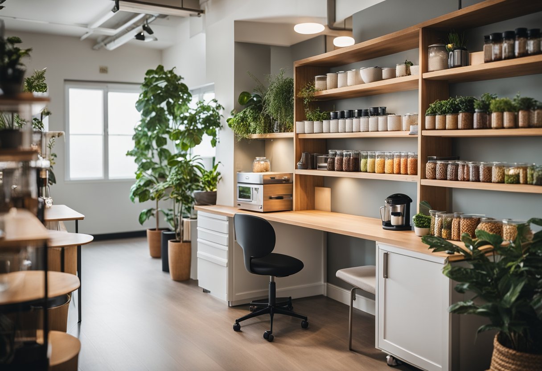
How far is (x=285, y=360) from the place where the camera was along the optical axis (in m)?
3.55

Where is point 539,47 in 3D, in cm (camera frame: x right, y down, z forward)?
(148, -76, 285)

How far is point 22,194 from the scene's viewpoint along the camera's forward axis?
2391 millimetres

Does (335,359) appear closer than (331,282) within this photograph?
Yes

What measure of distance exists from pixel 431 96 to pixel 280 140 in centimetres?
206

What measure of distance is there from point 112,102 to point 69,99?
671 mm

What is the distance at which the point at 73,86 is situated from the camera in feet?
26.1

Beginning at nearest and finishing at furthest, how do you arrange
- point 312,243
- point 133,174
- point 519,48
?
point 519,48, point 312,243, point 133,174

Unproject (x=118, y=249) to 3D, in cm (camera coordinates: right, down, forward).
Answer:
(-221, 93, 749)

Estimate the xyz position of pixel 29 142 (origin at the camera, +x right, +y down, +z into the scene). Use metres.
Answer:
(-1.07, -0.19, 2.29)

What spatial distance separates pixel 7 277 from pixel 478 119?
2.76 meters

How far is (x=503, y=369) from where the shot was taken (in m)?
2.61

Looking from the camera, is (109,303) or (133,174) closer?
(109,303)

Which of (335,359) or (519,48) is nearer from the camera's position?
(519,48)

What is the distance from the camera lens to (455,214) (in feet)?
10.8

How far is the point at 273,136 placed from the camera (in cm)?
496

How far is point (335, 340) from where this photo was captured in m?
3.91

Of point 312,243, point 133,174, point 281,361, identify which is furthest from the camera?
point 133,174

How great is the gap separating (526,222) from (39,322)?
8.46 feet

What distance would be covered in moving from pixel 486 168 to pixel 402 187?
3.36ft

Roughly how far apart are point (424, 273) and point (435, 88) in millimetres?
1309

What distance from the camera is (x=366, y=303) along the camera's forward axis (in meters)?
4.55

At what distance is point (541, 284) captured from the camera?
2.55 metres
